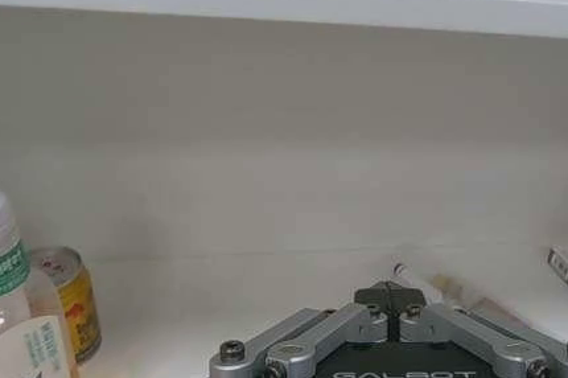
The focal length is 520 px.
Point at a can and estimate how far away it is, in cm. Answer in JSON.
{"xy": [64, 266], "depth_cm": 42.2}
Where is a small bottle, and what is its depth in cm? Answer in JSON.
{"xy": [5, 328], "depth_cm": 31.5}
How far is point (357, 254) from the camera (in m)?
0.62
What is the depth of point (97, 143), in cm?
49.0
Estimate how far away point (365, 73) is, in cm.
51.0
